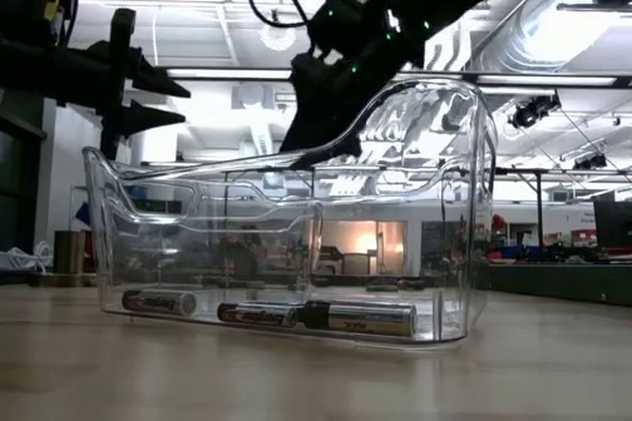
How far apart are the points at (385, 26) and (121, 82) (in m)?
0.34
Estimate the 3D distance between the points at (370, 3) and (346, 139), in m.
0.17
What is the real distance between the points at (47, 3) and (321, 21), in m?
0.32
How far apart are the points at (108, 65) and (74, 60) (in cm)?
3.5
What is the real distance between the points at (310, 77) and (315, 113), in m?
0.06
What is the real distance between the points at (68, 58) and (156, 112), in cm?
11.2
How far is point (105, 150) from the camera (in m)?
0.52
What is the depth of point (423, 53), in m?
0.50
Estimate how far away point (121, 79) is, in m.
0.49
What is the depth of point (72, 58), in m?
0.46
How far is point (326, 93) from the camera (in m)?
0.44
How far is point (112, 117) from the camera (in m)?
0.50
